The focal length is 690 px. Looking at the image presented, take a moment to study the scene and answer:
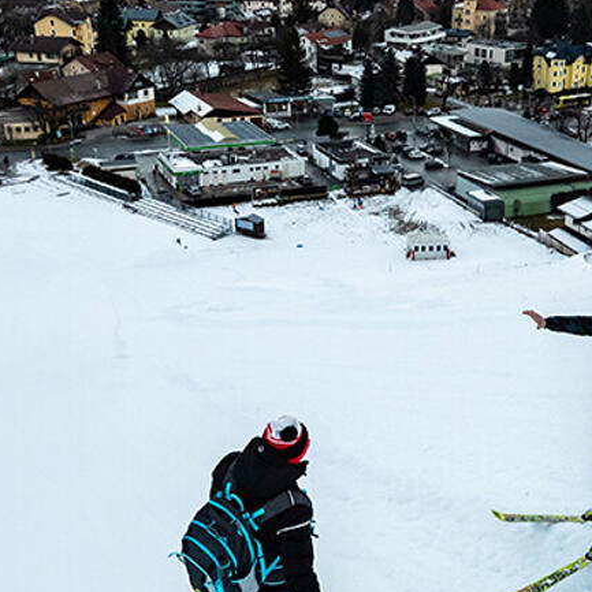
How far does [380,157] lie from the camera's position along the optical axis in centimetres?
3343

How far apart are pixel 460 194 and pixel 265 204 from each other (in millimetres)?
8111

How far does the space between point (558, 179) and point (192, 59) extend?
36.0m

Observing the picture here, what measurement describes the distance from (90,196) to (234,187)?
620cm

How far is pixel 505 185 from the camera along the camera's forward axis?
2954cm

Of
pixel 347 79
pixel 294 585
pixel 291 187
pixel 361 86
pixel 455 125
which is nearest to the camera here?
pixel 294 585

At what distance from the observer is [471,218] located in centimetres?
2810

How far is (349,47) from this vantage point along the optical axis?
64.2m

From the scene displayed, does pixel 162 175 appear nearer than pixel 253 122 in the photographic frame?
Yes

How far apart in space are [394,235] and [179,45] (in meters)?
44.2

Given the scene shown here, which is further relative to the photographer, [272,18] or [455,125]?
[272,18]

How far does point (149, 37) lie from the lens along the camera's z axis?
6415 centimetres

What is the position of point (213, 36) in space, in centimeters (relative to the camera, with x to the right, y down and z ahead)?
(-724, -2243, 6191)

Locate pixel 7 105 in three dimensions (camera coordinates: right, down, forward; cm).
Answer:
(-1908, -1253, 4564)

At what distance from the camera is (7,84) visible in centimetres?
4887

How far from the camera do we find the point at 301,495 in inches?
134

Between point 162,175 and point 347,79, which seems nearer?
point 162,175

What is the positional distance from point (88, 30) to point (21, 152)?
29.0m

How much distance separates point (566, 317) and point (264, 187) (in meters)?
26.5

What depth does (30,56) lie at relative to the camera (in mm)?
53792

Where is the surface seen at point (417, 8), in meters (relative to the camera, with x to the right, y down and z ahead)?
(12.52, -29.83, 76.55)

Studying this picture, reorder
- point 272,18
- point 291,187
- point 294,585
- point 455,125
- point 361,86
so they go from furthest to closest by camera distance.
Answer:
1. point 272,18
2. point 361,86
3. point 455,125
4. point 291,187
5. point 294,585

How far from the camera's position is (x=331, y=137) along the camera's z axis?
130 ft
